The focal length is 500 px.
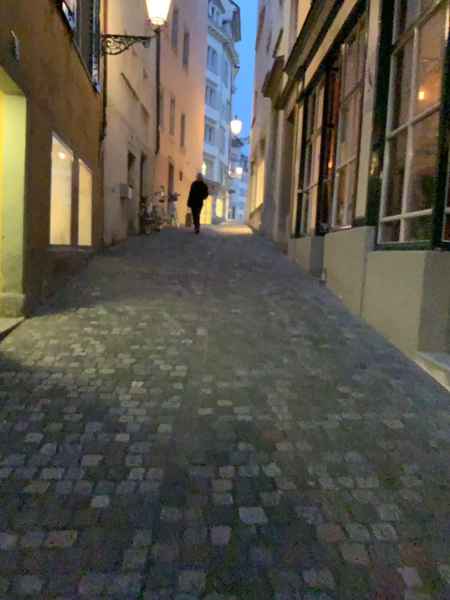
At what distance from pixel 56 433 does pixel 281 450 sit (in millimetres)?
1063

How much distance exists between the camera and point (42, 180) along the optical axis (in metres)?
4.87

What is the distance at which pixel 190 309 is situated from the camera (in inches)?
193

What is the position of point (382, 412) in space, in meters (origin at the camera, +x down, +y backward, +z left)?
(0.64, -2.68, -0.85)

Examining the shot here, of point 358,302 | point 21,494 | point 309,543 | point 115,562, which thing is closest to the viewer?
point 115,562

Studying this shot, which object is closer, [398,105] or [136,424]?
[136,424]

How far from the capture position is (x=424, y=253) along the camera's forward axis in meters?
3.50

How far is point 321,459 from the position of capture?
2.22 metres

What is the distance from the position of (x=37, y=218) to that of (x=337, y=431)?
3618mm

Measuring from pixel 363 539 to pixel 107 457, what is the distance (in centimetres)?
110

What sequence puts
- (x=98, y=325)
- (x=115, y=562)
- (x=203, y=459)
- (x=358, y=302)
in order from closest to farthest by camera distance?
(x=115, y=562) → (x=203, y=459) → (x=98, y=325) → (x=358, y=302)

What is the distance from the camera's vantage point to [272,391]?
2980 millimetres

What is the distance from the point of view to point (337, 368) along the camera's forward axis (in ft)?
11.0

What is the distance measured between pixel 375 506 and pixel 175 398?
1.29 meters

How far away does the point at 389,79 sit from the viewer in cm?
446

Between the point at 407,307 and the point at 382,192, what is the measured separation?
4.60ft

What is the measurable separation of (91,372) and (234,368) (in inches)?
36.7

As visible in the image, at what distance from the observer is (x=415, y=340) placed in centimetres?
353

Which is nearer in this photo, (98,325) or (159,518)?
(159,518)

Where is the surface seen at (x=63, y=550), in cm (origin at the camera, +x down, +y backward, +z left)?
(84, -164, 53)

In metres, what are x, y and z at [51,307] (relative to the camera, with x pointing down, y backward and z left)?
(0.13, -4.89, 1.69)

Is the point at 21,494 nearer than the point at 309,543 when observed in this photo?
No

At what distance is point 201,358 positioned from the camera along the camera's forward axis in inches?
139
